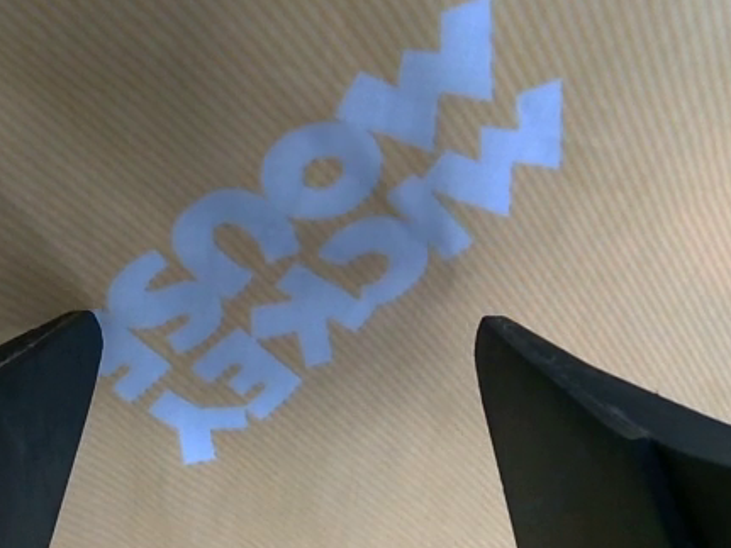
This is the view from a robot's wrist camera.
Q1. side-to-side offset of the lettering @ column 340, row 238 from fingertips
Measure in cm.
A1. right: 1.2 cm

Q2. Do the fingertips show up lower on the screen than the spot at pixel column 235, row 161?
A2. yes

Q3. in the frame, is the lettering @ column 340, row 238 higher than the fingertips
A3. yes

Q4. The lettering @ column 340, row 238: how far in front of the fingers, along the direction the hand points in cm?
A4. 1.8 cm

